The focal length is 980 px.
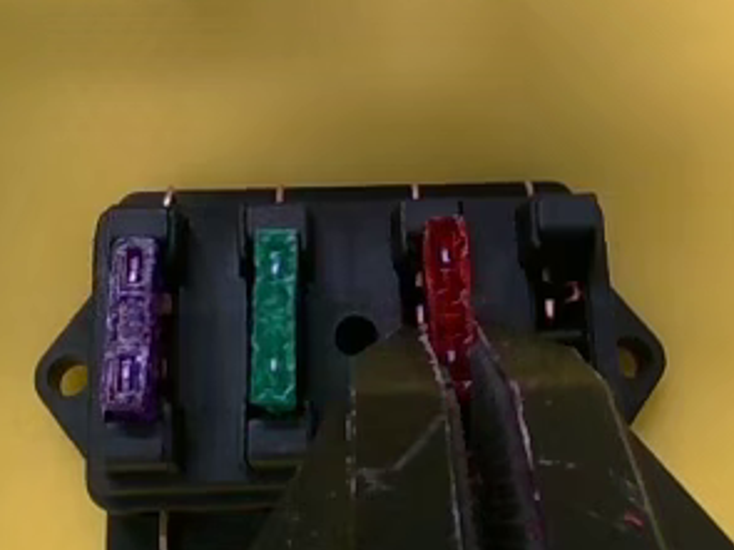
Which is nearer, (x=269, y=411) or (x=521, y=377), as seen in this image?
(x=521, y=377)

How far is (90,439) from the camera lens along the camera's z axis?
0.382 feet

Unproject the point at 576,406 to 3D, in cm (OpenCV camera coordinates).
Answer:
(1.6, 1.0, 7.5)

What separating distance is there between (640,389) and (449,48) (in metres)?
0.057

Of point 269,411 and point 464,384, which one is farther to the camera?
point 269,411

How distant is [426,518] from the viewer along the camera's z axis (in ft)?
0.216

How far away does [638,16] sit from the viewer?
0.491ft

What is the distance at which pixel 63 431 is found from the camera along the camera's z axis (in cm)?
13.3

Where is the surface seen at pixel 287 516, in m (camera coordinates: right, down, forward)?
(-0.006, 0.017, 0.069)

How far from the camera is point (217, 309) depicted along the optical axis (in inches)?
4.95

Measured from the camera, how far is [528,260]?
0.419 ft

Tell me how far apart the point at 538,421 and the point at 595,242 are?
5.8 centimetres

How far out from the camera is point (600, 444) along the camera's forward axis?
7.2 centimetres

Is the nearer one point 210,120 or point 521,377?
point 521,377

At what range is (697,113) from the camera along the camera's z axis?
146 mm

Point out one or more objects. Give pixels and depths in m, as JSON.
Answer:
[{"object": "green fuse", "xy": [274, 322], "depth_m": 0.119}, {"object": "purple fuse", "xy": [133, 327], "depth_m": 0.117}]

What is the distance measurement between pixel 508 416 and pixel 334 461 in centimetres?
1.4

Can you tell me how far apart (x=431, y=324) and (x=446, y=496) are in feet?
0.126
